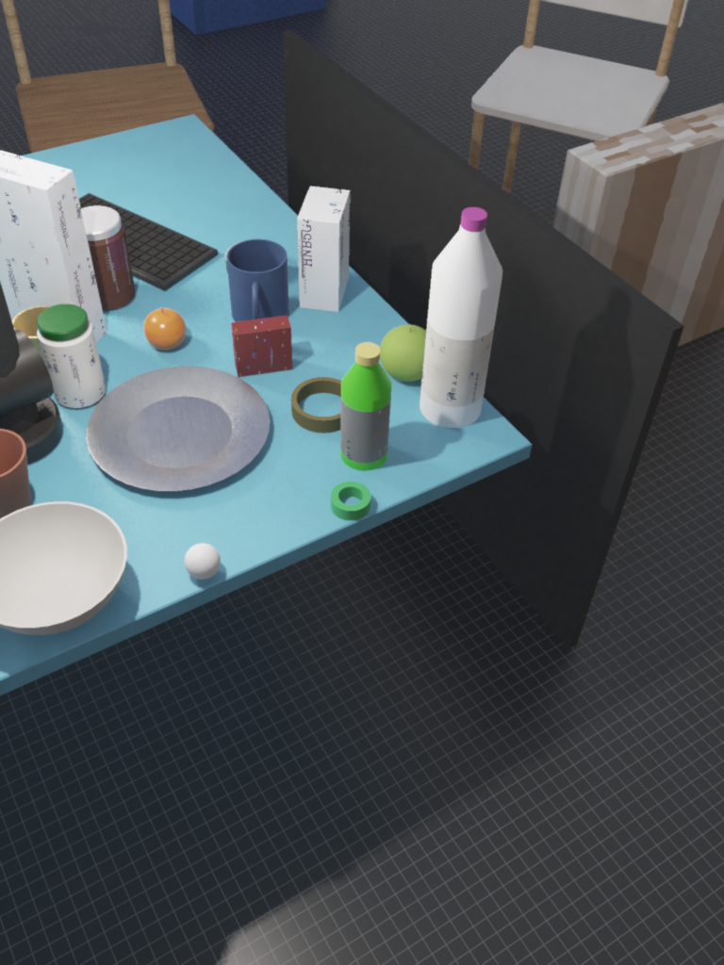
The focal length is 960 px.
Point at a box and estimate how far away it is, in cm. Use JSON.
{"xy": [323, 248], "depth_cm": 143.5}
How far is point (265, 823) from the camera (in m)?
1.622
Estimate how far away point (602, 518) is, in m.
1.618
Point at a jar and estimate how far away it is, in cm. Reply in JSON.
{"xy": [109, 256], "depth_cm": 143.3}
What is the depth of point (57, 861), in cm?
156.9
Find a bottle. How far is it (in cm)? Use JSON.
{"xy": [460, 325], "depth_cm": 121.1}
